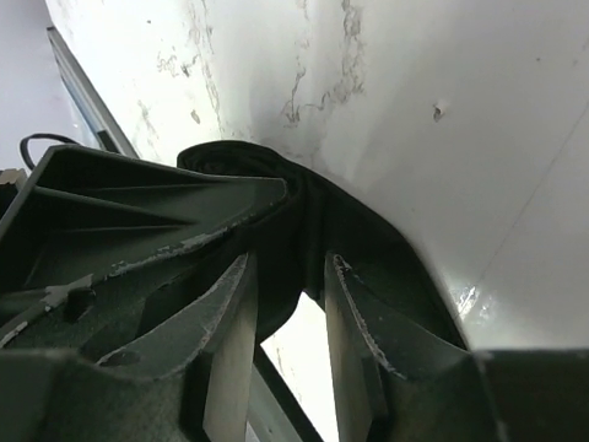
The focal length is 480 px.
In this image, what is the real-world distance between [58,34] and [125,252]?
1.885 ft

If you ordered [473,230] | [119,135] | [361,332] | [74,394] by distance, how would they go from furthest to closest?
[119,135] → [473,230] → [361,332] → [74,394]

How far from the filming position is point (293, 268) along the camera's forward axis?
0.179m

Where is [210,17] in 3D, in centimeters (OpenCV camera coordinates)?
(-3.4, -8.2, 18.8)

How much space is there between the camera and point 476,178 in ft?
0.345

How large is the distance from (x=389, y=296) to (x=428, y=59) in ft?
0.238

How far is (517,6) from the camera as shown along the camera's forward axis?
81 millimetres

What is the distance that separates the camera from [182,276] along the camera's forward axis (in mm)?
145

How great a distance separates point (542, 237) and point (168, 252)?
0.319 feet

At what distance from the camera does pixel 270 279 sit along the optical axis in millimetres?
172

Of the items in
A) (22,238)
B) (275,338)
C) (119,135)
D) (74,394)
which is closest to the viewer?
(74,394)

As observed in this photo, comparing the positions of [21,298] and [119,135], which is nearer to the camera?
[21,298]

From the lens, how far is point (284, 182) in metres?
0.171

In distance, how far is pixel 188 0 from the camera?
0.199m

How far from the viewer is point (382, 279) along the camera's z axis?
14.7 cm

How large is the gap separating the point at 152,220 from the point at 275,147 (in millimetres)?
57

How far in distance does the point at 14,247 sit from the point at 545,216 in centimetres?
13.1

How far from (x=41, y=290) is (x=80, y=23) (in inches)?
14.99

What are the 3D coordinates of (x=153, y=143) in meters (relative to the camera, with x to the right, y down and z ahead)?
(-0.105, -0.058, 0.355)

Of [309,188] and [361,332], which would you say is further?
[309,188]

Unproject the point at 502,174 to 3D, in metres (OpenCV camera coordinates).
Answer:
(0.043, -0.010, 0.099)

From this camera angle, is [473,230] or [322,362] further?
[322,362]

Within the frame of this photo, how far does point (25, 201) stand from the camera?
0.137 metres
